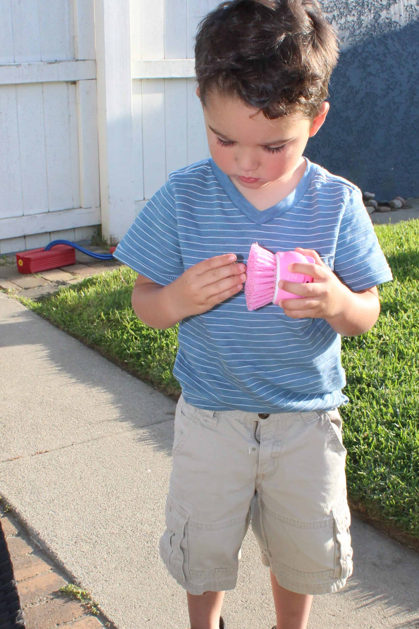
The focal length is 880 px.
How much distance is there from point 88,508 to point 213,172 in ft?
4.54

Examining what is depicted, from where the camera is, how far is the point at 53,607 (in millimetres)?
2297

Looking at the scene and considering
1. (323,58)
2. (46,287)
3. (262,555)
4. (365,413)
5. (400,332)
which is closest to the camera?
(323,58)

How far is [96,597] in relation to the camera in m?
2.34

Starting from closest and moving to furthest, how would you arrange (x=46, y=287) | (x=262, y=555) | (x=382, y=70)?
(x=262, y=555)
(x=46, y=287)
(x=382, y=70)

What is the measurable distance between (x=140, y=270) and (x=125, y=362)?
2.14 meters

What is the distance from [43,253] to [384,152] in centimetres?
334

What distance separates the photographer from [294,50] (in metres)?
1.63

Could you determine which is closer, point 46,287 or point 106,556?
point 106,556

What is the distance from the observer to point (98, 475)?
3.01 metres

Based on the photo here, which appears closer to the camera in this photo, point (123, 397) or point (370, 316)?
point (370, 316)

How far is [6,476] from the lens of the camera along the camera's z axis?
3002 millimetres

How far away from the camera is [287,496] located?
1.87m

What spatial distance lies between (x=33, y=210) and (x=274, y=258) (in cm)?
435

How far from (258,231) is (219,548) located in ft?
2.28

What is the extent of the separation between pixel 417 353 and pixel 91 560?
182cm

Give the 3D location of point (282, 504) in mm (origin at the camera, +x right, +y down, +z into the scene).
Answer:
(159, 413, 1882)

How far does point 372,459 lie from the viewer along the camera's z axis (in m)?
2.90

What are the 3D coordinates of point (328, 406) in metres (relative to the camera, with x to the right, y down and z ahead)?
(0.26, 0.20, 1.89)

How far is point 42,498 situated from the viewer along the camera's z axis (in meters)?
2.86

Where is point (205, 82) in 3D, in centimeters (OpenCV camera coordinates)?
(-1, -43, 164)

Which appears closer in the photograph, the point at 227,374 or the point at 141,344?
the point at 227,374

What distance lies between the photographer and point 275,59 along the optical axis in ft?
5.28
